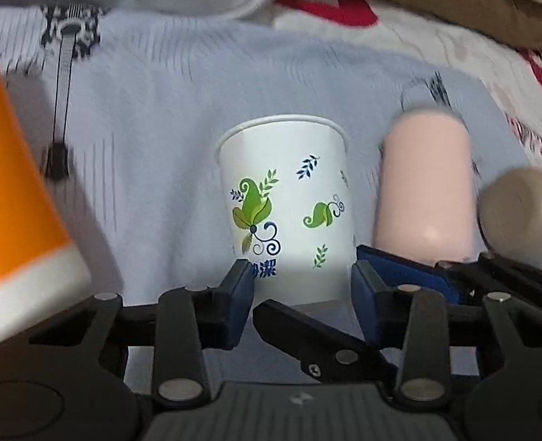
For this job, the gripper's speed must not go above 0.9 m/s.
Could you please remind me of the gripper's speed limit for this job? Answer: 0.9 m/s
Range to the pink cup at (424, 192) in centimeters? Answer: 22.4
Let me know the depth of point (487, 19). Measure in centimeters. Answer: 49.3
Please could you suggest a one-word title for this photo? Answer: Cups
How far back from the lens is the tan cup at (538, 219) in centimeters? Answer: 26.2
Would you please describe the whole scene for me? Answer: Black gripper fingers reach in from the bottom towards a white cup printed with green and blue leaves. A pink cup and part of a tan object are on the right, and an orange and white object is partly visible at the left edge. They are all on a pale blue cloth, with some red and white patterned fabric at the top.
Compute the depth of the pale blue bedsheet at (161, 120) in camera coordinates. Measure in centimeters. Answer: 22.3
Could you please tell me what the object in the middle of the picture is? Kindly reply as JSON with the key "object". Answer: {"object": "white paper cup with a leaf pattern"}
